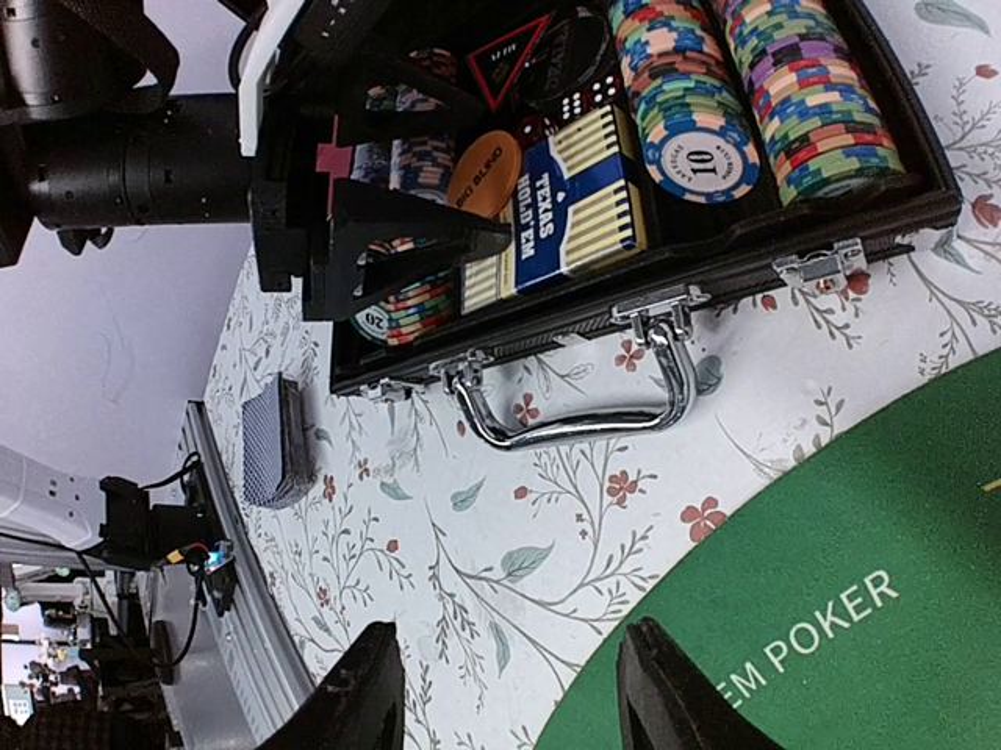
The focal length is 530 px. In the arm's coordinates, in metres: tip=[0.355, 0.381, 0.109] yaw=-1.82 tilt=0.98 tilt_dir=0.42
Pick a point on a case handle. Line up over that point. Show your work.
Case handle: pixel (581, 424)
Going straight down, the gripper lands at: (705, 579)
Gap right in the picture ≈ -0.041 m
Gap up in the picture ≈ 0.059 m
Picture right, in the arm's axes = (cos(yaw), sin(yaw)) = (cos(-1.82), sin(-1.82)) = (-0.247, -0.969)
Picture up, in the arm's axes = (-sin(yaw), cos(yaw)) = (0.969, -0.247)
Move = gap right × picture right + gap up × picture up = -0.041 × (-0.247, -0.969) + 0.059 × (0.969, -0.247) = (0.067, 0.025) m
Goal = tip + move = (0.355, 0.381) + (0.067, 0.025) = (0.422, 0.406) m
Distance to move = √(0.067² + 0.025²) = 0.072 m
Lined up before moving (within 0.02 m)? 0.072 ≥ 0.02, so no
